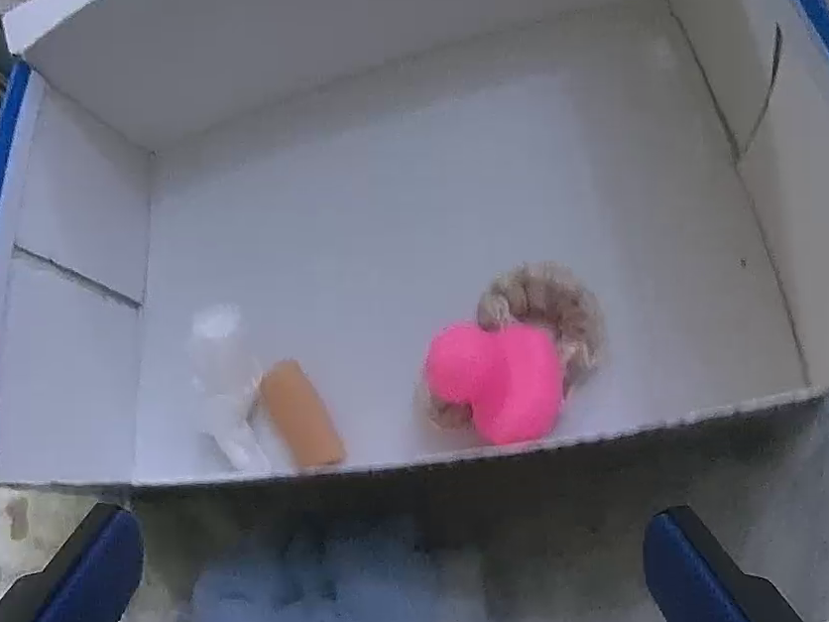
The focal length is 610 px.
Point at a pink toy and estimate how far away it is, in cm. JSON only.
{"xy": [507, 370], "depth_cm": 20.7}
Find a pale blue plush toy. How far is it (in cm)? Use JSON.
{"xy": [308, 621], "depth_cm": 18.5}
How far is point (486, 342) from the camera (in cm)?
21.3
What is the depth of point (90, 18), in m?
0.249
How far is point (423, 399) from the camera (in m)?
0.255
